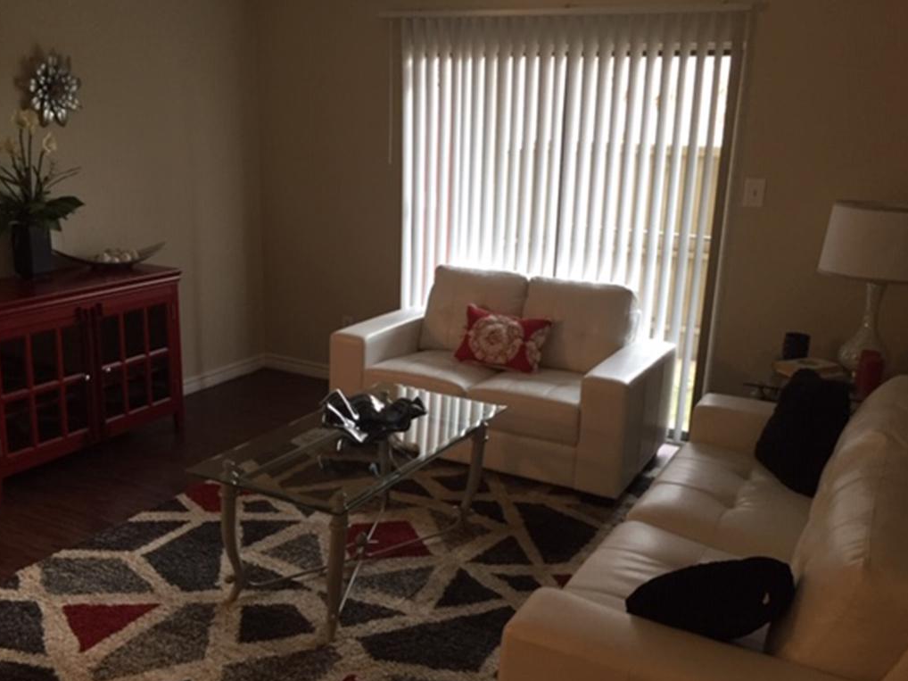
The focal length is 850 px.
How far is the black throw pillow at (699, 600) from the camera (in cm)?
169.2
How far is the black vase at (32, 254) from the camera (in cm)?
377.5
